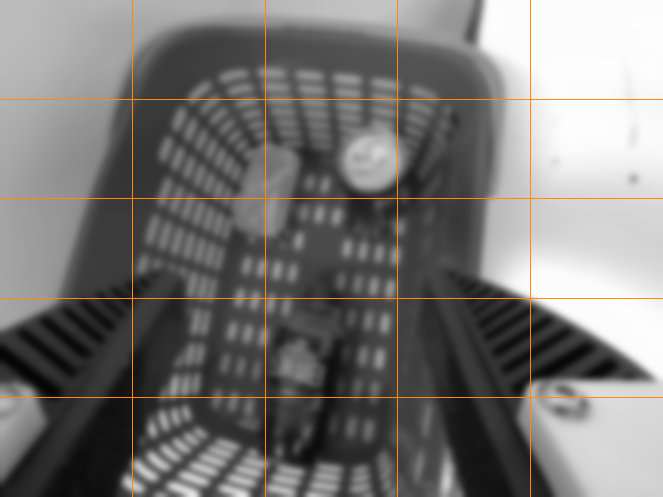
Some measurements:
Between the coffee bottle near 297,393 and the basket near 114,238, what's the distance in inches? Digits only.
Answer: 7.9
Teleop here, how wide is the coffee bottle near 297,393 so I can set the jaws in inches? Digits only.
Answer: 2.4
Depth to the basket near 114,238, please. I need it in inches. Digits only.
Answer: 11.3
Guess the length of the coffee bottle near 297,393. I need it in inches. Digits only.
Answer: 6.3
